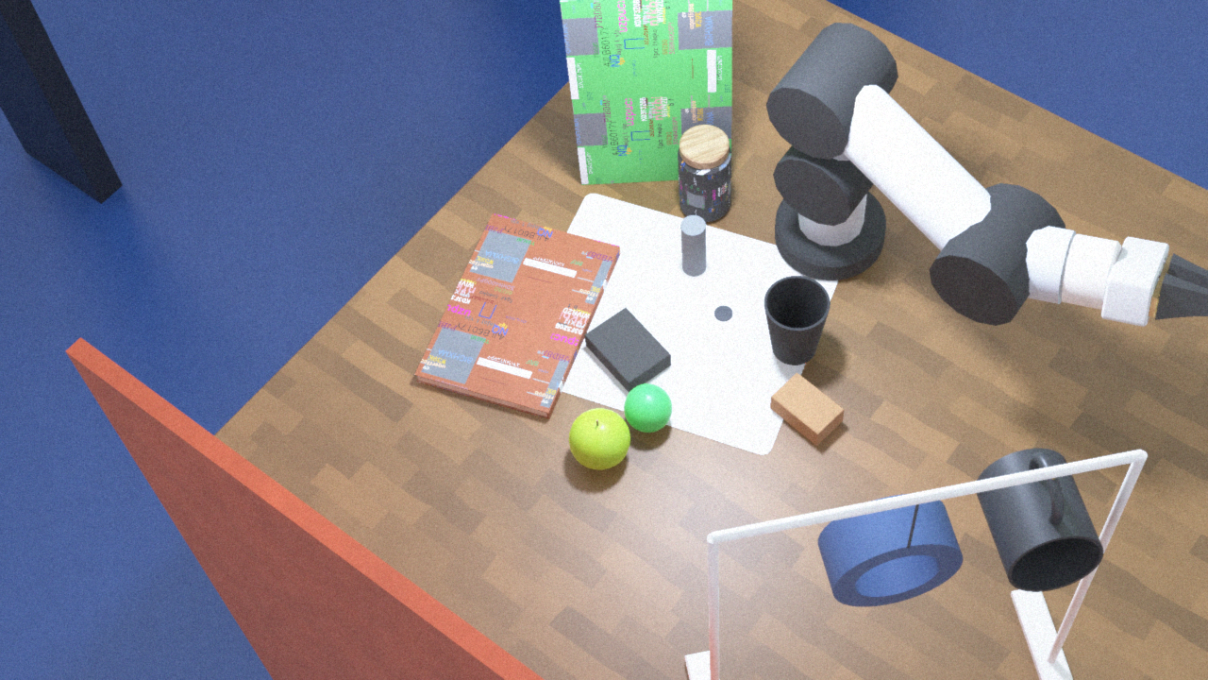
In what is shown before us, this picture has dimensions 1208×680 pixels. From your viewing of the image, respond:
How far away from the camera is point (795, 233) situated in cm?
193.1

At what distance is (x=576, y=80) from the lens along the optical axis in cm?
187.3

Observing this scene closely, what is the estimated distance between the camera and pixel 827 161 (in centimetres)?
178.4

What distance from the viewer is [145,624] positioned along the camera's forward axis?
263.7cm

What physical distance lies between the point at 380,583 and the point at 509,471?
1.283ft

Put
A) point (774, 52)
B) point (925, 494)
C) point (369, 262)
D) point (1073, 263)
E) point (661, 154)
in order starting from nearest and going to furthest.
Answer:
point (925, 494)
point (1073, 263)
point (661, 154)
point (774, 52)
point (369, 262)

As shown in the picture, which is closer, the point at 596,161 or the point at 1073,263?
the point at 1073,263

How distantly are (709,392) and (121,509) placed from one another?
1.304 metres

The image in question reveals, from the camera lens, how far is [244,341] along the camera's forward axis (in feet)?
9.580

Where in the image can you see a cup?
(796, 312)

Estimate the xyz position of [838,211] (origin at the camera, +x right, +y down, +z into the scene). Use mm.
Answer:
(259, -142, 1817)

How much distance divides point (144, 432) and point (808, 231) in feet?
2.554

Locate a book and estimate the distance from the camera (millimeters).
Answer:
(519, 315), 1916 millimeters

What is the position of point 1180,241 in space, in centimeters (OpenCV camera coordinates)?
(67.7, -11.6, 193.5)

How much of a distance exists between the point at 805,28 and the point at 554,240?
46.7cm

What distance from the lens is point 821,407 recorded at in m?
1.812

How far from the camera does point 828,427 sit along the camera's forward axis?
71.09 inches

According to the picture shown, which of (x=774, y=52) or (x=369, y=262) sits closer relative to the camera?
(x=774, y=52)

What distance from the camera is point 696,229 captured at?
6.182 feet
